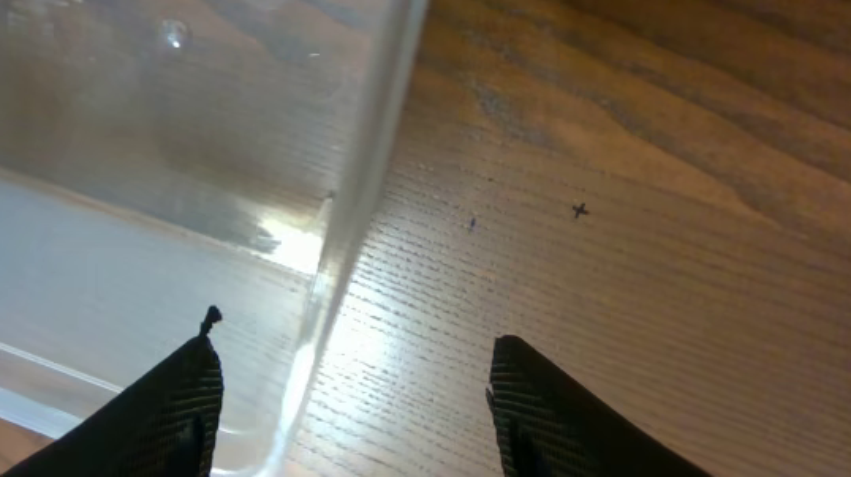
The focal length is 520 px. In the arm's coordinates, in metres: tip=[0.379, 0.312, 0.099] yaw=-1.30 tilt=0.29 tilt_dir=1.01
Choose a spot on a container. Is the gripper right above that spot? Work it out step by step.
Container: at (130, 65)
Spot straight below the gripper: (410, 222)
Offset right in the picture ~ -0.114 m
Offset up in the picture ~ 0.059 m
Picture right, in the arm's axes = (cos(yaw), sin(yaw)) = (cos(-1.30), sin(-1.30)) = (0.267, -0.964)
Picture up, in the arm's axes = (-sin(yaw), cos(yaw)) = (0.964, 0.267)
Move = offset right * picture right + offset up * picture up = -0.114 * (0.267, -0.964) + 0.059 * (0.964, 0.267) = (0.026, 0.126) m
Goal = tip + move = (0.379, 0.312) + (0.026, 0.126) = (0.405, 0.438) m
Length of the move = sqrt(0.026**2 + 0.126**2) = 0.129 m
Lined up (within 0.02 m)? 0.129 >= 0.02, so no
